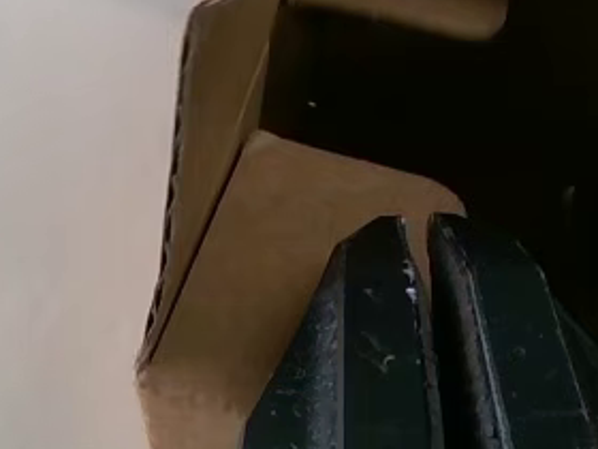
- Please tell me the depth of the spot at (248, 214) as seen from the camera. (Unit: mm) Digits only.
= 104
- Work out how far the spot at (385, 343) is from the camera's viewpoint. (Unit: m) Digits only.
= 0.068
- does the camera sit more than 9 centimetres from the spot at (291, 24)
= yes
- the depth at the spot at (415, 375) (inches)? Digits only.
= 2.6
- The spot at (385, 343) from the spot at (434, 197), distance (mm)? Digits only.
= 43
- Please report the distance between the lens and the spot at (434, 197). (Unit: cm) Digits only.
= 10.8
